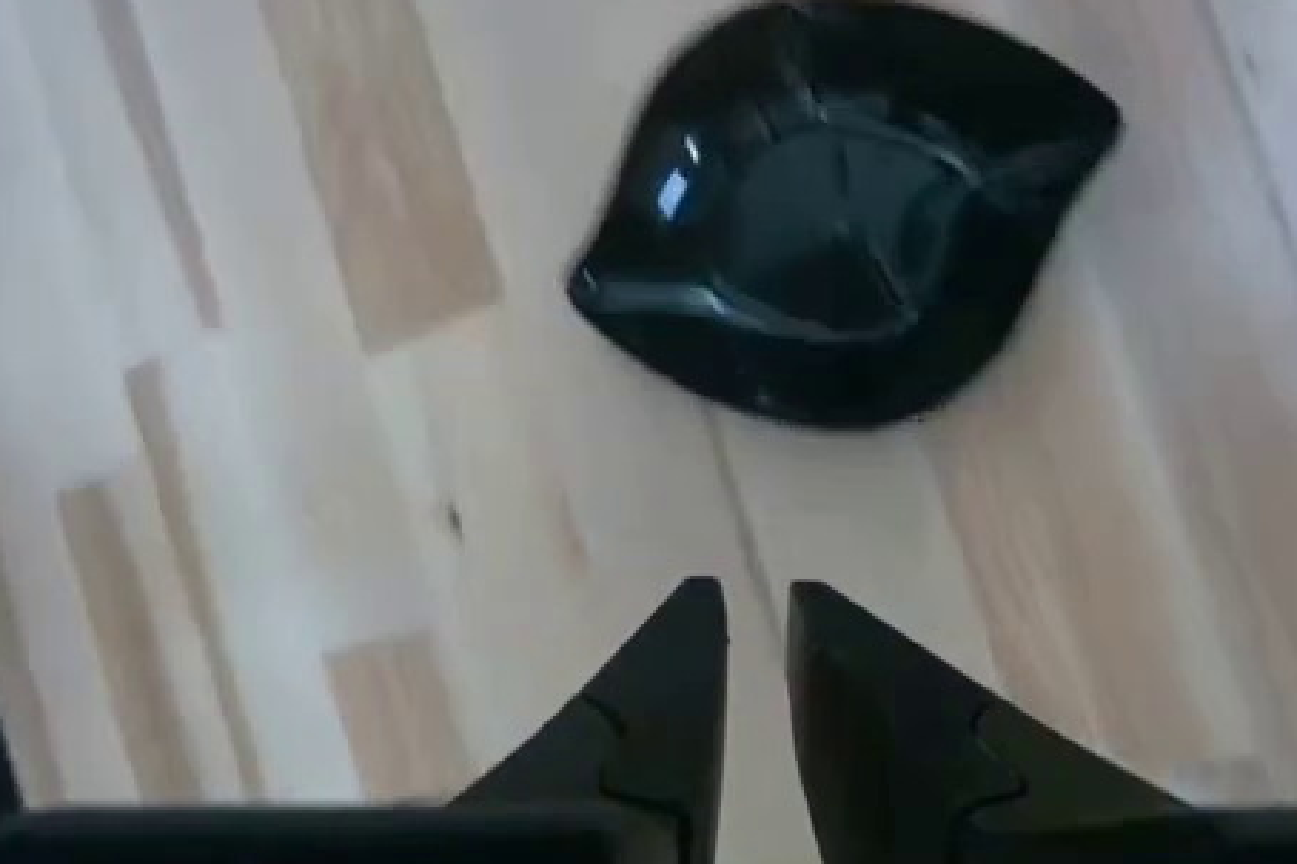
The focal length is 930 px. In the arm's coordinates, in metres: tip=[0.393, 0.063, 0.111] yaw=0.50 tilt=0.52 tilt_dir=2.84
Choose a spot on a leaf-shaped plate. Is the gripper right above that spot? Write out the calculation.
Leaf-shaped plate: pixel (842, 203)
Where the gripper would land: (892, 542)
Gap right in the picture ≈ -0.005 m
Gap up in the picture ≈ 0.070 m
Picture right, in the arm's axes = (cos(yaw), sin(yaw)) = (cos(0.50), sin(0.50)) = (0.878, 0.479)
Picture up, in the arm's axes = (-sin(yaw), cos(yaw)) = (-0.479, 0.878)
Move = gap right * picture right + gap up * picture up = -0.005 * (0.878, 0.479) + 0.070 * (-0.479, 0.878) = (-0.038, 0.059) m
Goal = tip + move = (0.393, 0.063) + (-0.038, 0.059) = (0.355, 0.122) m
Distance to move = sqrt((-0.038)^2 + 0.059^2) = 0.070 m
Lined up (within 0.02 m)? 0.070 >= 0.02, so no
